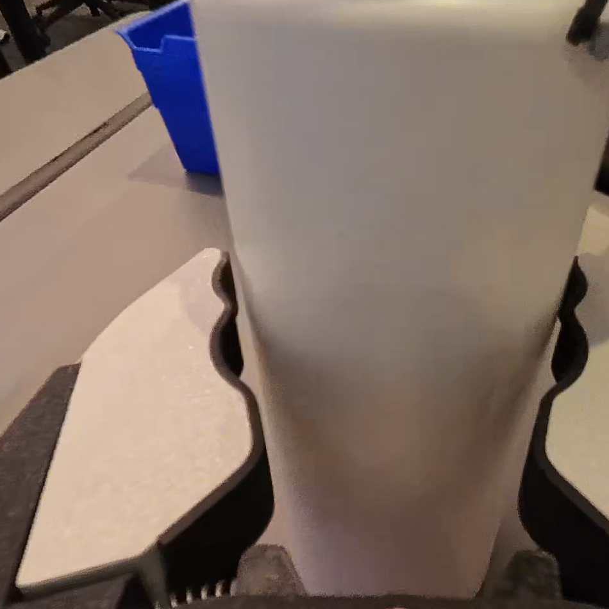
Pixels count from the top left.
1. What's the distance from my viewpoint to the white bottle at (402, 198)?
Its depth is about 0.069 metres.
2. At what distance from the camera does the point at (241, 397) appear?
The camera is 0.085 metres from the point at (241, 397).
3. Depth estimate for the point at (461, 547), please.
Somewhere near 0.135 metres.
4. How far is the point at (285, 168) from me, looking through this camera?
I'd say 0.075 metres.
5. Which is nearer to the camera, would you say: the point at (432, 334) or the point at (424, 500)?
The point at (432, 334) is nearer.
